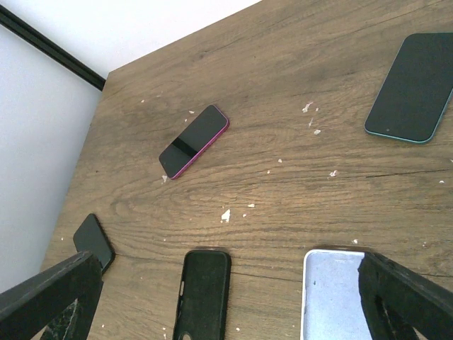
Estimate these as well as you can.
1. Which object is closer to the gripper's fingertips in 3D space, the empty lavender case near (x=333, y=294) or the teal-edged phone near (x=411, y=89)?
the empty lavender case
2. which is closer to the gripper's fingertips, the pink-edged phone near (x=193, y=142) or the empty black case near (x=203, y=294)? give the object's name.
the empty black case
